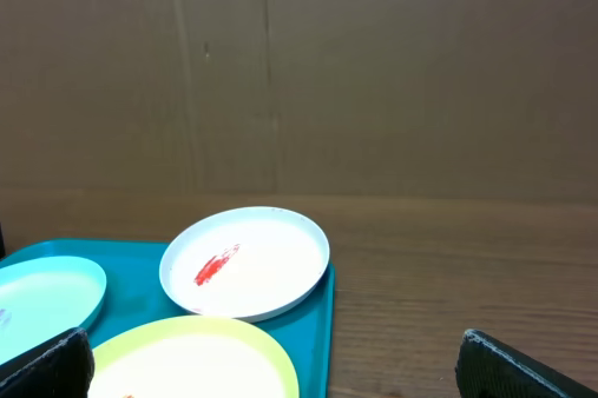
Sideways move to line up with the blue tray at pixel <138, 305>, please. Reply in plain English. -> Maybe 143 mm to the left.
Could you say whether the white plate at pixel <245, 260> or the light blue plate at pixel <35, 298> is closer to the end effector tips? Reply in plain English. -> My pick is the white plate.
Give the along-axis distance from the fingertip plane to the blue tray. Reply in plain English. -> 251 mm along the approach axis.
